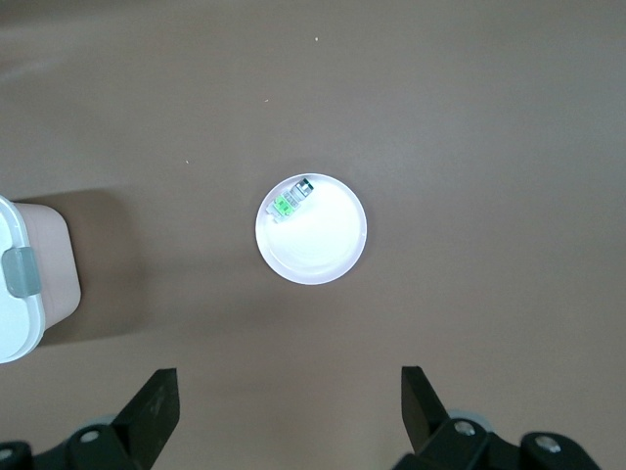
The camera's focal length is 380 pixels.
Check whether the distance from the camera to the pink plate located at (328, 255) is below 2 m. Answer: yep
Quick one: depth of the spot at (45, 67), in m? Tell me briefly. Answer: The spot at (45, 67) appears at a camera distance of 0.622 m.
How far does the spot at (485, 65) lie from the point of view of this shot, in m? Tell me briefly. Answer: In this image, the depth of the spot at (485, 65) is roughly 0.618 m.
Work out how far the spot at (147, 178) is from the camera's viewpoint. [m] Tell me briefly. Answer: From where the picture was taken, the spot at (147, 178) is about 0.638 m away.
